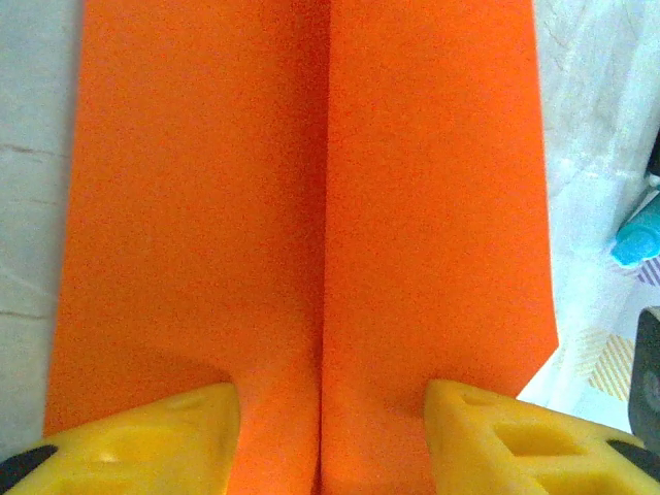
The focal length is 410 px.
In this photo, of the paper plane at column 433, row 206 and point column 34, row 369, the more distant one is the paper plane at column 433, row 206.
Relative to the camera, point column 251, row 357 sits at a depth of 3.5 inches.
The Euclidean distance from point column 251, row 357 to the paper plane at column 433, row 206 measures 2.1 inches.
Measured in 3D, the distance from point column 136, row 428 to point column 298, row 372 is 1.6 inches.
The distance from the camera to point column 185, row 189 is 2.7 inches.
Point column 305, row 253 appears at a camera distance of 3.6 inches.
Seen from the camera, point column 541, row 344 lies at a depth of 3.6 inches.
The distance between the lens and point column 136, row 428 is 2.7 inches.
